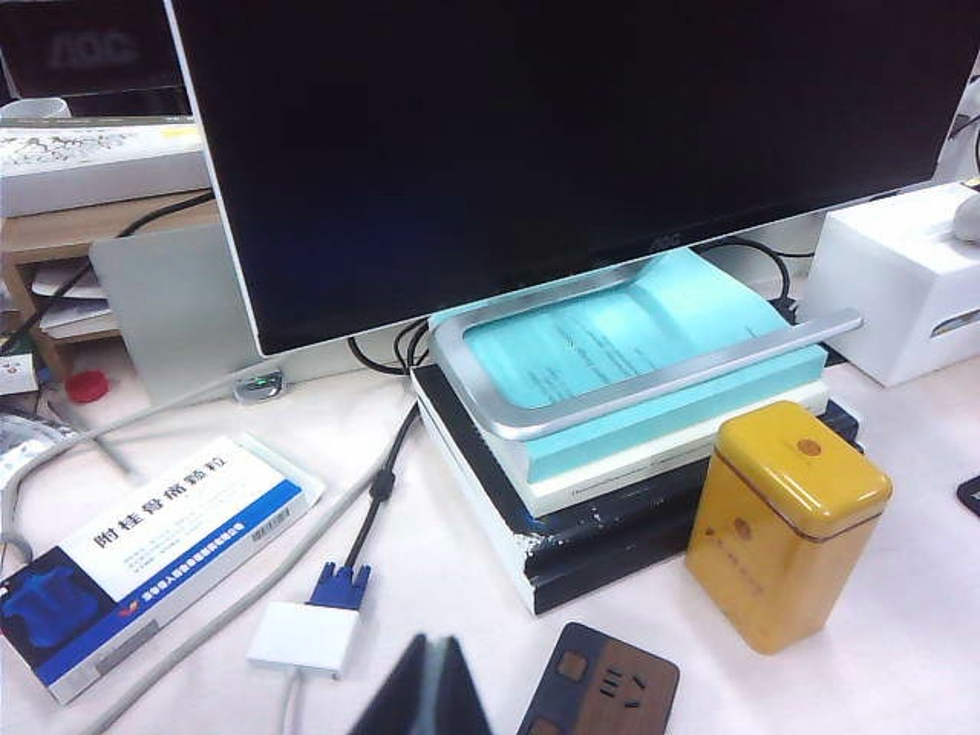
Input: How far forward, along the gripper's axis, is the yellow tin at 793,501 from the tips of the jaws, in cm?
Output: 22.1
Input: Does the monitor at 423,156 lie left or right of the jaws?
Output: left
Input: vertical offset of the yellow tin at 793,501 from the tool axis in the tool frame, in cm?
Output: down by 15.7
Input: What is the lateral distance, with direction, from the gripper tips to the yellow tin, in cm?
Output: right by 15.8
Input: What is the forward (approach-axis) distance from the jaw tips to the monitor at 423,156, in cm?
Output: 29.8
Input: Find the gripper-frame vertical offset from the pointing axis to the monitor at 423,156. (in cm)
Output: up by 0.2
